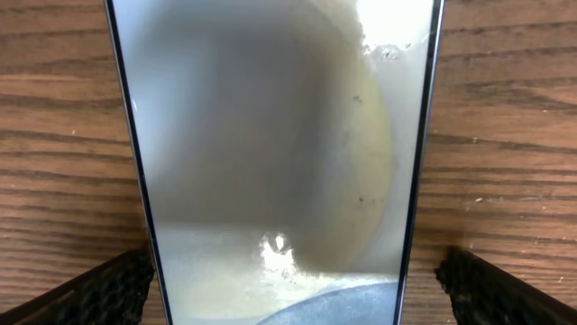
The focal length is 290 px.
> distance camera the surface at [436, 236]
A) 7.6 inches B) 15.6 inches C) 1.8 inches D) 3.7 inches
D
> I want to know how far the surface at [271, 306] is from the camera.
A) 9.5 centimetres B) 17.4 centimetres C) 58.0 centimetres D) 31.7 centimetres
A
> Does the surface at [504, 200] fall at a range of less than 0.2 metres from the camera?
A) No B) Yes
B
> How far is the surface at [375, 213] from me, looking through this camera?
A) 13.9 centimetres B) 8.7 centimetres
B
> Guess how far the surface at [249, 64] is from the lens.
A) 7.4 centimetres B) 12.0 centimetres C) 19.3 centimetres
A
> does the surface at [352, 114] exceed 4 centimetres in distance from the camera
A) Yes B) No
A
